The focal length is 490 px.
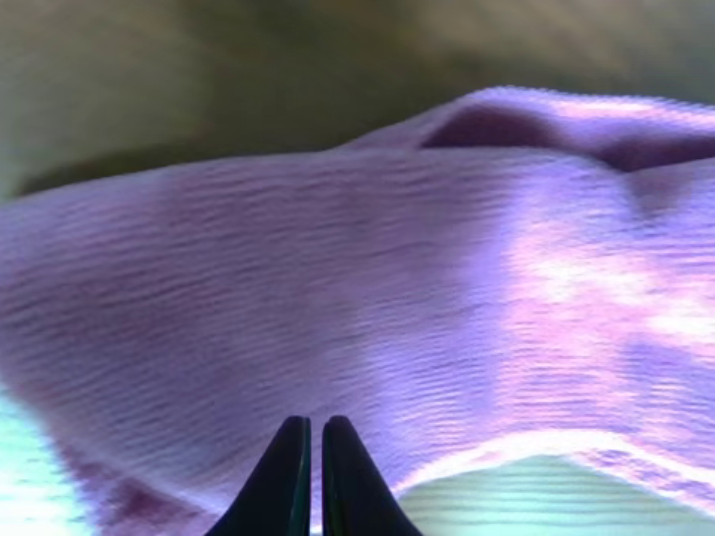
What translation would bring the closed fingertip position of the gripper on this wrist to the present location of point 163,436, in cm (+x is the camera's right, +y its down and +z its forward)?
(-3.8, 0.7, 1.9)

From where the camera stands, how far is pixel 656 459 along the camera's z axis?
192mm

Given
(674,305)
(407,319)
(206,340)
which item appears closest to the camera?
(206,340)

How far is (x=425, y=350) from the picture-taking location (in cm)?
14.2

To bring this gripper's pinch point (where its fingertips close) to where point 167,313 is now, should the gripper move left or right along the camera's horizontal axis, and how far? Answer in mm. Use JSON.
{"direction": "left", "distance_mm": 36}

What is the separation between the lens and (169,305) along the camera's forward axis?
0.112m

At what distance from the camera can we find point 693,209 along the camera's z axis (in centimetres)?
17.1

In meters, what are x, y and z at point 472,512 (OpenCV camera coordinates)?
(0.040, 0.085, 0.172)

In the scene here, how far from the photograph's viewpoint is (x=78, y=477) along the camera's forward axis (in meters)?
0.110

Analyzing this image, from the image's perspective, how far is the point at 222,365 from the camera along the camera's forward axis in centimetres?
11.9

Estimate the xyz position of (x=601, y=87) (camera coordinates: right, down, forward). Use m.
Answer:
(0.085, -0.064, 0.177)

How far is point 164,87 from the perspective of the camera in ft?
0.350

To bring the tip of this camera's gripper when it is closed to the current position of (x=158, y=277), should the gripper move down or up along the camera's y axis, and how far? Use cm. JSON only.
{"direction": "up", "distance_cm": 3.2}

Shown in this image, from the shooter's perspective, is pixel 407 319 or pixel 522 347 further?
pixel 522 347

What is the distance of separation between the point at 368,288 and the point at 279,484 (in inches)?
2.92

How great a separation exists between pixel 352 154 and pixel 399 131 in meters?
0.017

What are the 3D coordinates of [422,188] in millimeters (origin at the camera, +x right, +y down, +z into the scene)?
(17, -22, 136)

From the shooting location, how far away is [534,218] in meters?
0.150

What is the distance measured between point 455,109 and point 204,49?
0.072m

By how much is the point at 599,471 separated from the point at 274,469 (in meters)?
0.166

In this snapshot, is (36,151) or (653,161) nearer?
(36,151)

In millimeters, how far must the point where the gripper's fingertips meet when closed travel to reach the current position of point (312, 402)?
34

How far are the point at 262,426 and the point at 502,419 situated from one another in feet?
0.258

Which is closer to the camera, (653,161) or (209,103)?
(209,103)

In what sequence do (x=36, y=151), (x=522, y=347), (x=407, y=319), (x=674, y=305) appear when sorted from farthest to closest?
(x=674, y=305)
(x=522, y=347)
(x=407, y=319)
(x=36, y=151)

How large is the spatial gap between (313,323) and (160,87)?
0.226ft

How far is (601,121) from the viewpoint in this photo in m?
0.168
